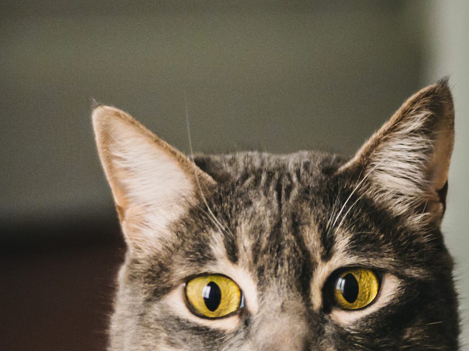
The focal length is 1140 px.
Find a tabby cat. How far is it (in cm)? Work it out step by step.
Pixel: (283, 252)
Edge pixels: (127, 259), (441, 241)
Size in the image = √((441 − 127)² + (259 − 241)²) = 315 px
Physical size ≈ 8.8 cm
Depth = focal length × physical size / size in the image = 1140 × 8.8 / 315 = 31.8 cm
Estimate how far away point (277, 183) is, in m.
0.331
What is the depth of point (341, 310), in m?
0.311
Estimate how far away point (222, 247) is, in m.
0.315
